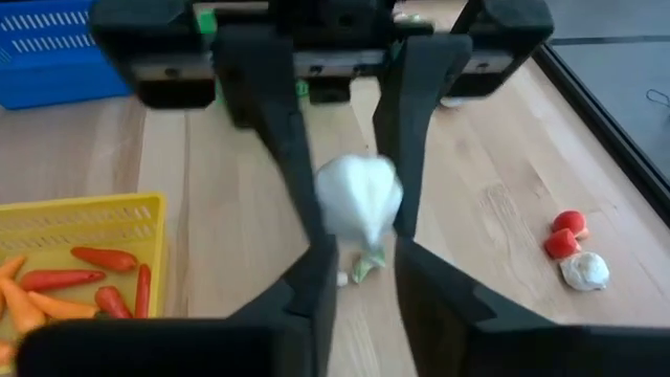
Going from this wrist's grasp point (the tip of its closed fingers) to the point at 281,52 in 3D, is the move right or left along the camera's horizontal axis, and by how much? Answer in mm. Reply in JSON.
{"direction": "left", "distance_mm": 30}

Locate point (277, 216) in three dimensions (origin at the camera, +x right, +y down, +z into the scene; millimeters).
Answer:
(-55, 25, 321)

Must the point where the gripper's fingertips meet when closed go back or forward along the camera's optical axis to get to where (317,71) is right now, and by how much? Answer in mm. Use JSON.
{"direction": "forward", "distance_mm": 40}

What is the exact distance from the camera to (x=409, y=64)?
0.13 meters

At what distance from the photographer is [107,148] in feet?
1.12

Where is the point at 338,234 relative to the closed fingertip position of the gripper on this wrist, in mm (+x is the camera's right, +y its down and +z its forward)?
(-10, -3, 11)

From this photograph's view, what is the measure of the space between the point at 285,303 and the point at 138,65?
4.65 inches

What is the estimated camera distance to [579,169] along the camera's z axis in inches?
15.55

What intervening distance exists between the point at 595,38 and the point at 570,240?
2.99m

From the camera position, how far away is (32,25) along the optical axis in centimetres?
38.4

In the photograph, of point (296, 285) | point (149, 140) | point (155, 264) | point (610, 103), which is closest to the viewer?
point (296, 285)

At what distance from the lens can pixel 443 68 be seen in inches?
5.17

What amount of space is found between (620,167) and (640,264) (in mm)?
130

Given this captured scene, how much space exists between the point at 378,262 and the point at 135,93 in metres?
0.21

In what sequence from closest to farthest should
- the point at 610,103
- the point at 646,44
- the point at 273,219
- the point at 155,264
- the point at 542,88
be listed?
the point at 155,264, the point at 273,219, the point at 542,88, the point at 610,103, the point at 646,44

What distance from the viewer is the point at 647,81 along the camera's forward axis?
7.378 ft

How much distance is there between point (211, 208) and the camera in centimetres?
31.8

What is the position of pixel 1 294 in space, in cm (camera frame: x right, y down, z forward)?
(-24.7, 7.8, 24.9)

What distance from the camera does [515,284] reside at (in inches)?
12.14

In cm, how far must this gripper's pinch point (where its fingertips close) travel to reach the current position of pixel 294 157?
4.2

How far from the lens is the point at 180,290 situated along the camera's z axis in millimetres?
275

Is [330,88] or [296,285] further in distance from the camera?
[330,88]

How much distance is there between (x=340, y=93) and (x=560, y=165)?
13.56 inches

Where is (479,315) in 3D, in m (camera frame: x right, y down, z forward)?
(0.026, 0.022, 0.060)

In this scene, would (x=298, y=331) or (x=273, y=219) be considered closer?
(x=298, y=331)

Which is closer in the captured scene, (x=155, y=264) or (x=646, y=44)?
(x=155, y=264)

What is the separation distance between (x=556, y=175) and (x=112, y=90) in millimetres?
511
